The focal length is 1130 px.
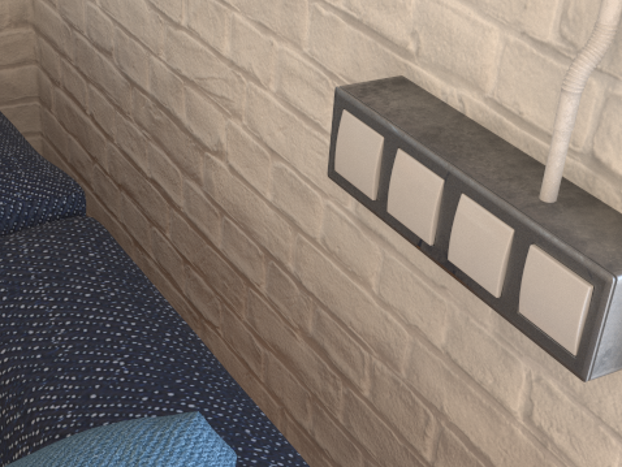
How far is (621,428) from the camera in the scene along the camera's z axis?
1.01 m

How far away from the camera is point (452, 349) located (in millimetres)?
1209

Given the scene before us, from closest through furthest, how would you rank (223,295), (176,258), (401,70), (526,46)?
(526,46) → (401,70) → (223,295) → (176,258)

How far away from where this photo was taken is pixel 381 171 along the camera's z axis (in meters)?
1.11

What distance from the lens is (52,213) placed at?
1379mm

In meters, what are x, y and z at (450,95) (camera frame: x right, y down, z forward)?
(0.14, -0.13, 1.13)

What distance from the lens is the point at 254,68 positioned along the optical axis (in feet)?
4.83

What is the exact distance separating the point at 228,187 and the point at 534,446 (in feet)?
2.16

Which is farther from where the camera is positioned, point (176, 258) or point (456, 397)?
point (176, 258)

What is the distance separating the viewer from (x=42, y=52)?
2204 mm

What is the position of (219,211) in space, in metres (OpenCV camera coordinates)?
(-0.13, -0.03, 1.65)

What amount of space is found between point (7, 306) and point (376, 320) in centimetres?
42

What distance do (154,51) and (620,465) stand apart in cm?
101

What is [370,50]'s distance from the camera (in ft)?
4.06

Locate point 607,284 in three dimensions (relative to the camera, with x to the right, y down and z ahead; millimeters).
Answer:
(225, 40, 874)

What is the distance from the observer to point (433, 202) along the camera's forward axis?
1.04 m

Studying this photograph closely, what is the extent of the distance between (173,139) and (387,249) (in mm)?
568

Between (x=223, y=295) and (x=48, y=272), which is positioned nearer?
(x=48, y=272)

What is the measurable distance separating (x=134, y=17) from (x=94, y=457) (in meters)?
1.05

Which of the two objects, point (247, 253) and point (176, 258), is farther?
point (176, 258)

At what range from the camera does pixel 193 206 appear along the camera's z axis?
173 cm

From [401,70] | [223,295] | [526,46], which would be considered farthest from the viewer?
[223,295]

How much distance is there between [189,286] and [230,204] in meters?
0.25
